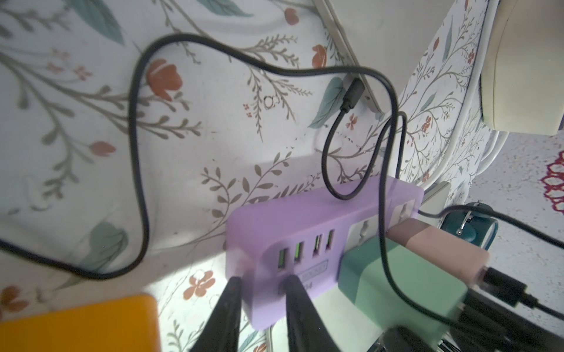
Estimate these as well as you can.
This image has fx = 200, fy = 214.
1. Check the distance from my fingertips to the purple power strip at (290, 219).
about 0.031 metres
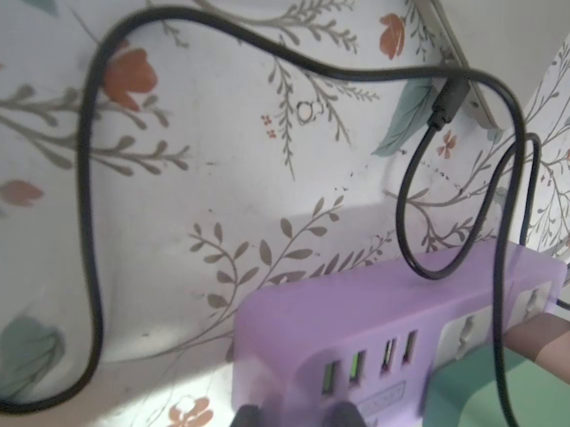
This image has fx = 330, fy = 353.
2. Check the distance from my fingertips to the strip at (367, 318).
about 0.033 metres
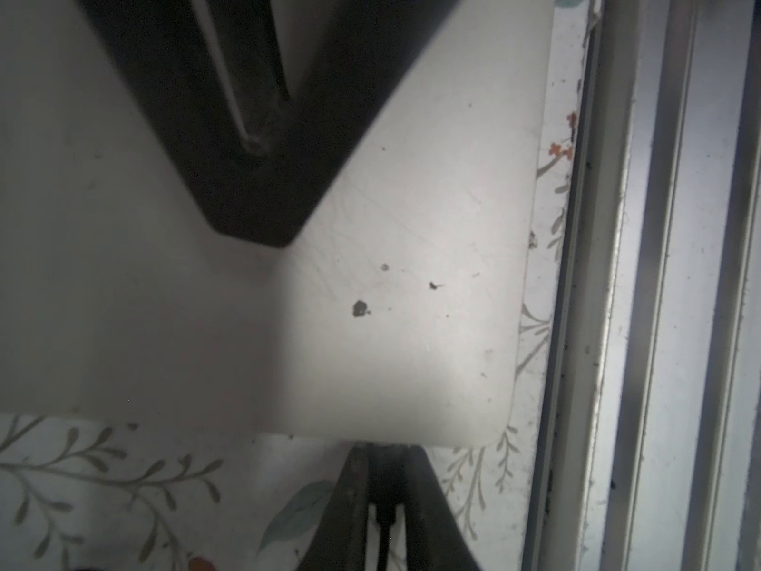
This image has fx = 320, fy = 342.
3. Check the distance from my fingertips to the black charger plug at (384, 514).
about 0.030 metres
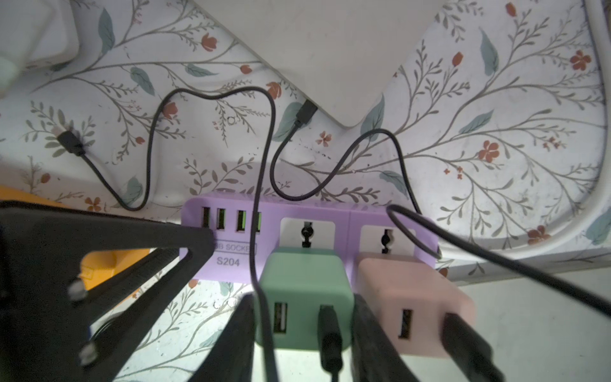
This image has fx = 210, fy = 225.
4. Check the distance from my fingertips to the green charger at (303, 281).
about 0.015 metres
